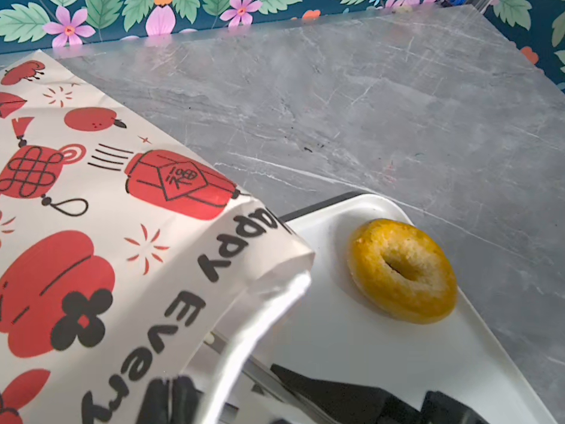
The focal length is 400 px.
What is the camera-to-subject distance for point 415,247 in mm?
418

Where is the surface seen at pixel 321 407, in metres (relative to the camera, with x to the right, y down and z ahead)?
(0.016, 0.090, 0.221)

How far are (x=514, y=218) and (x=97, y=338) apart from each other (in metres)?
0.513

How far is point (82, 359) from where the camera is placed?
5.42 inches

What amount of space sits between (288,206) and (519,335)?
0.241 m

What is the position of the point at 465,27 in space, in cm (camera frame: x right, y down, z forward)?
(28.6, -28.5, 73.4)

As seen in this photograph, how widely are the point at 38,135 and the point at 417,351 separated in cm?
36.0

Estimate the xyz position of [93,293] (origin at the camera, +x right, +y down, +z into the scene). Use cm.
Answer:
(-7.6, 3.1, 15.0)

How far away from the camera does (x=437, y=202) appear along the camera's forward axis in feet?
1.692

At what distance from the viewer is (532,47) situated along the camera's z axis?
0.788 metres

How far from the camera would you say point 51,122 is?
20.3 cm

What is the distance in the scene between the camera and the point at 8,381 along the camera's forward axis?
0.131 m

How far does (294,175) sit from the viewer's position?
45.9cm

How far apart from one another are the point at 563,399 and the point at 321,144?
0.991 ft

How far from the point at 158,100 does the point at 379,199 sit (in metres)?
0.264

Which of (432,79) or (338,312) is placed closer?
(338,312)

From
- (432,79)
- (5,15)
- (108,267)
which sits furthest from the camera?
(432,79)

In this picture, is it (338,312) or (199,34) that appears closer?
(338,312)

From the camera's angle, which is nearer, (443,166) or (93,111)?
(93,111)

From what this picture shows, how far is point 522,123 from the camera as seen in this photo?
64.4 centimetres

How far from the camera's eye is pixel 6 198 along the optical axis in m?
0.171

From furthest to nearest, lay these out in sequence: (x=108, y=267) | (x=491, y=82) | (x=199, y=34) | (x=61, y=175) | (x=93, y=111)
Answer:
(x=491, y=82), (x=199, y=34), (x=93, y=111), (x=61, y=175), (x=108, y=267)

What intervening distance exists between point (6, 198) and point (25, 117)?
0.058 m
